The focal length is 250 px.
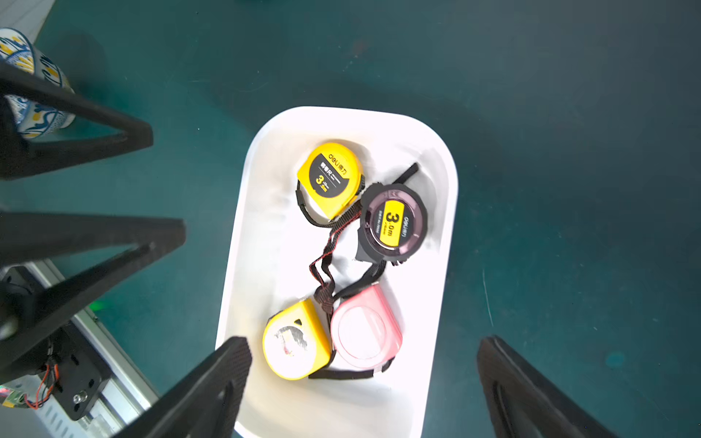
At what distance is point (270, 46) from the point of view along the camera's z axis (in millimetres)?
283

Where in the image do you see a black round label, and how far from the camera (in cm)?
[329, 178], 22.4 cm

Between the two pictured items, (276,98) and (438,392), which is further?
(276,98)

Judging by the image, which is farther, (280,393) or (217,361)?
(280,393)

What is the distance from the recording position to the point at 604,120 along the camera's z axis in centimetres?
21.2

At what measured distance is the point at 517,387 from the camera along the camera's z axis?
0.233ft

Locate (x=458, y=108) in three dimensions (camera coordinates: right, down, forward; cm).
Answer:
(9.8, -9.6, 23.7)

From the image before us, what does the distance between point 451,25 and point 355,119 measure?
0.14 m

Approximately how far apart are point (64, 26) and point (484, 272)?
0.62 meters

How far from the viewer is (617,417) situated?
0.20 metres

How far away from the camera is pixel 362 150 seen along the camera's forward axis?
241 millimetres

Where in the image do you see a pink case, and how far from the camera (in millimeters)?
(366,333), 222 millimeters

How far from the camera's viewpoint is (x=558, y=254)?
0.701 ft

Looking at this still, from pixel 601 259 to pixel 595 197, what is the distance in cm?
5.0

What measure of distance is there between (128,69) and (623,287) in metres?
0.58

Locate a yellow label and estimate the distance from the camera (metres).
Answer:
(394, 223), 0.201 metres

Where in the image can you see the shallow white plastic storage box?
[265, 234]

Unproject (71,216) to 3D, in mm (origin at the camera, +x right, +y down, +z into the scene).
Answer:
(-98, 1, 84)

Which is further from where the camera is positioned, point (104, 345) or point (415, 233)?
point (104, 345)

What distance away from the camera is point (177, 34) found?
31.2cm

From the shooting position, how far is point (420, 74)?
24.7 centimetres
